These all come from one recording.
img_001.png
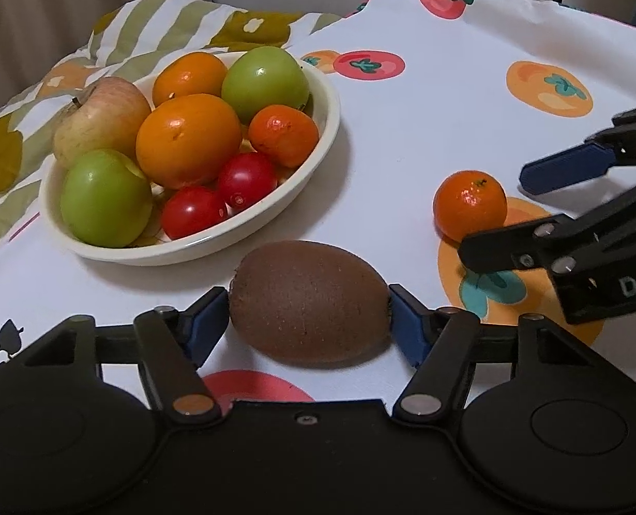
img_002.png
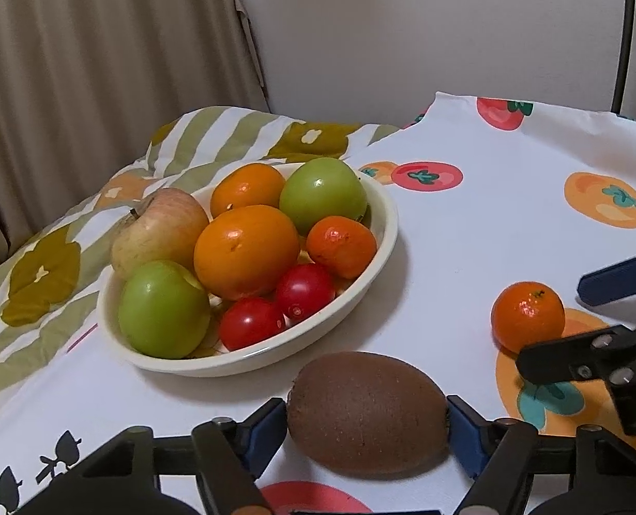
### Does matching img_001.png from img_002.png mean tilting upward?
No.

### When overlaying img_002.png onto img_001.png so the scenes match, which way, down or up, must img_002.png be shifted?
Up.

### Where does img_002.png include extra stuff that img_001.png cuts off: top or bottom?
Top.

